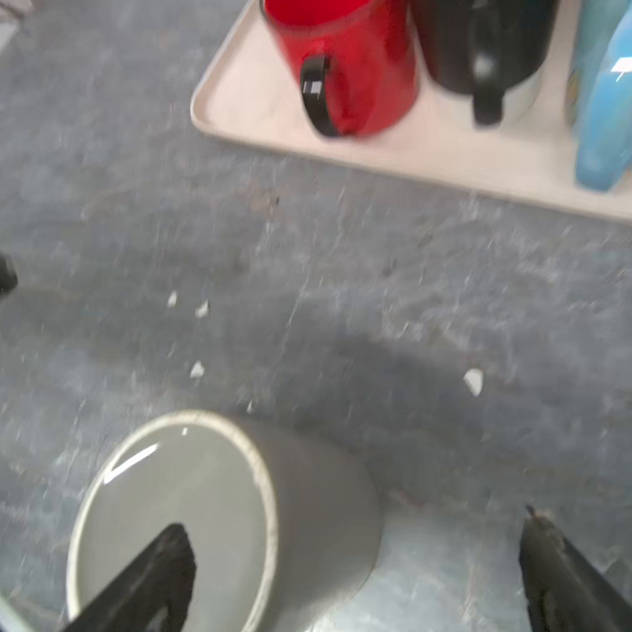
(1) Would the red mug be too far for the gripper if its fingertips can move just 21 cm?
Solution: yes
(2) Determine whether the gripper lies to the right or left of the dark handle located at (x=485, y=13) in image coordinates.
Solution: left
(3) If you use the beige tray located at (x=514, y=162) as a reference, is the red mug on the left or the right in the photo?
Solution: left
